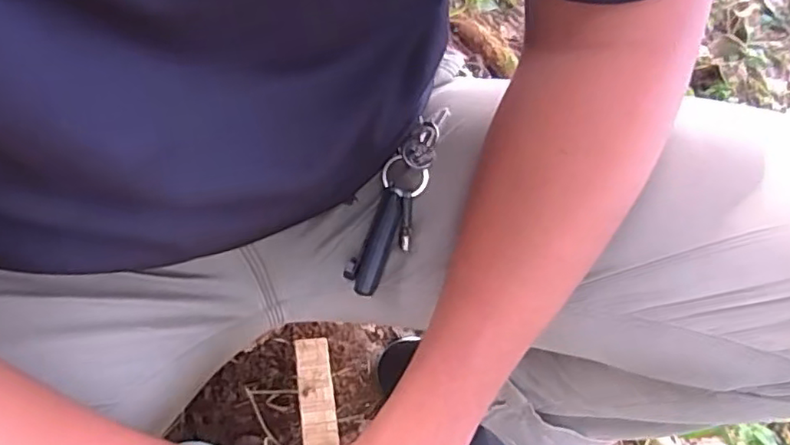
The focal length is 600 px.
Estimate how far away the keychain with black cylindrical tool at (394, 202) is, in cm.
38.9
